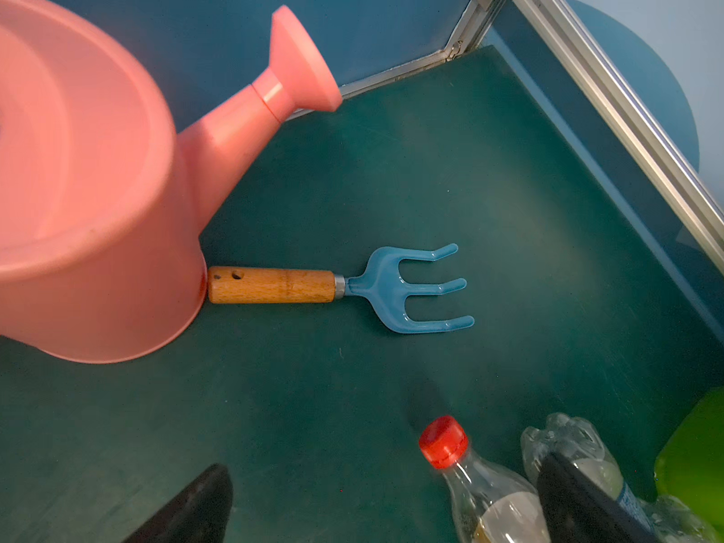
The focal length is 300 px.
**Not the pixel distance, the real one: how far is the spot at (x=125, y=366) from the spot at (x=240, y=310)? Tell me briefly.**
Around 2.6in.

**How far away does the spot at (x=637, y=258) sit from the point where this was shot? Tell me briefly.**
It's 15.7in away.

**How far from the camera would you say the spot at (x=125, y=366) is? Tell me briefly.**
The depth is 7.0in.

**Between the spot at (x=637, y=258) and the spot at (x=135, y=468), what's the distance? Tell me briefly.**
About 22.3in apart.

